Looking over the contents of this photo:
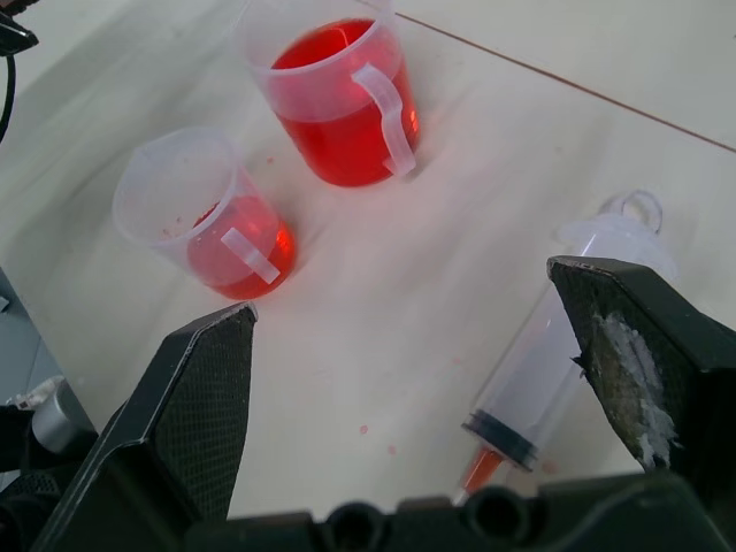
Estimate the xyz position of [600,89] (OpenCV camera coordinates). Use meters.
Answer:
(0.154, -0.121, 0.290)

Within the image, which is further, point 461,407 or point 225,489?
point 461,407

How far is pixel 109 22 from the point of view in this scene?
442 mm

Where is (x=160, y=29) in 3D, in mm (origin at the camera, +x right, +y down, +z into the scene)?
(-189, -232, 423)

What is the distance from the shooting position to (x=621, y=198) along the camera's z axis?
252 millimetres

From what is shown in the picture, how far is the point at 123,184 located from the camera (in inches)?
9.86

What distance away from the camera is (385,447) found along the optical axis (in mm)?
221

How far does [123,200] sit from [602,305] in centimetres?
24.4

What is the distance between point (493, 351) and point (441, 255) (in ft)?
0.203

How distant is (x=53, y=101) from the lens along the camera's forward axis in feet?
1.337

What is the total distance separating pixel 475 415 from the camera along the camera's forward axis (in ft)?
0.685

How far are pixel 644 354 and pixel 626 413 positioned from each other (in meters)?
0.013

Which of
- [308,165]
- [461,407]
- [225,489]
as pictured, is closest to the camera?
[225,489]

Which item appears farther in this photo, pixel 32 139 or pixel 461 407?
pixel 32 139

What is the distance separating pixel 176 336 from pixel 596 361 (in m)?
0.075

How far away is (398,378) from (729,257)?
0.175 m

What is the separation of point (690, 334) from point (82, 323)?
1.085 ft

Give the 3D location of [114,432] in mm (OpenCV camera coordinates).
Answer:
(-33, 21, 59)

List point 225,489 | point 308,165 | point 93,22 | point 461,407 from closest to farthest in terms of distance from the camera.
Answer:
point 225,489 → point 461,407 → point 308,165 → point 93,22

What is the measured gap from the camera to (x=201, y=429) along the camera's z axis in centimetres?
7.0

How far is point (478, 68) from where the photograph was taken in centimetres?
31.5

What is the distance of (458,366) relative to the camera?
230 mm

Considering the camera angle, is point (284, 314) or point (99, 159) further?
point (99, 159)
